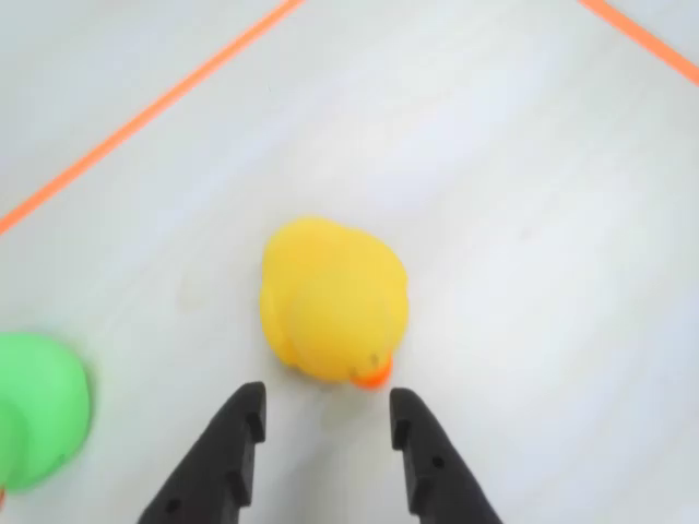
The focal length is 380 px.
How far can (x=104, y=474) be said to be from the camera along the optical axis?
109mm

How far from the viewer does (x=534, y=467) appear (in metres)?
0.100

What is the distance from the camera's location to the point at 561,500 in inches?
3.82

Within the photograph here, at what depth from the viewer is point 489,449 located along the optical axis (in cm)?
10.2
